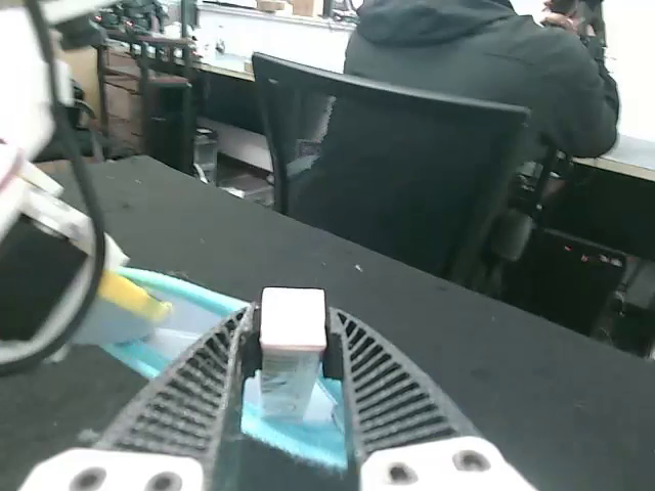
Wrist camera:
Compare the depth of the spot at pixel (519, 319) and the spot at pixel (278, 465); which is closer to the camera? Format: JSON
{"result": "spot at pixel (278, 465)"}

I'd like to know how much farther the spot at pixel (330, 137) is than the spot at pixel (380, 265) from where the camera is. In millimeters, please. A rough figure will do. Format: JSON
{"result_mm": 232}

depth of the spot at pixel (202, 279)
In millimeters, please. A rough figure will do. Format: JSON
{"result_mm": 427}

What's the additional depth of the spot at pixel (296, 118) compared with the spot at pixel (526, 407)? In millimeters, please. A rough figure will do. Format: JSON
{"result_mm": 427}

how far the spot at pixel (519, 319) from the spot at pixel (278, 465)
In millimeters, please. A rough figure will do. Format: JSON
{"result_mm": 257}

